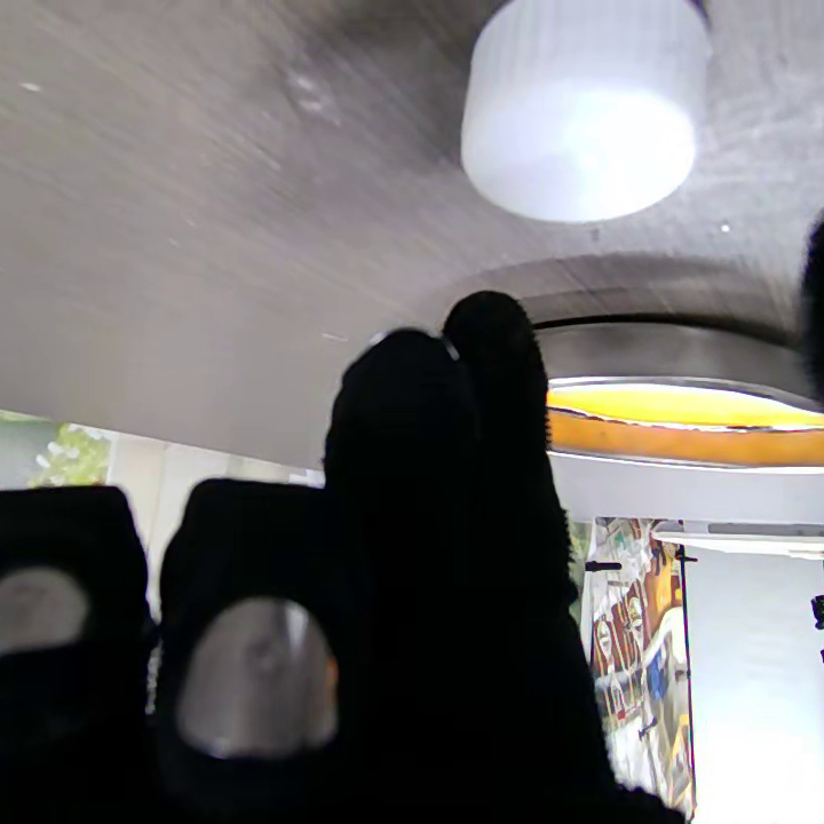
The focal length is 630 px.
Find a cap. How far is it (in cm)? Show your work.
Position in the image: (584, 110)
Edge pixels: (464, 111), (705, 111)
Size in pixels = 705 - 464 = 241 px
Real size ≈ 3.0 cm
Depth = focal length · real size / size in pixels = 630 · 3.0 / 241 = 7.8 cm
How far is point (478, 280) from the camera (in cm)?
16.0
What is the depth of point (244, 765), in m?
0.065
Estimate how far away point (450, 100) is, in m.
0.098
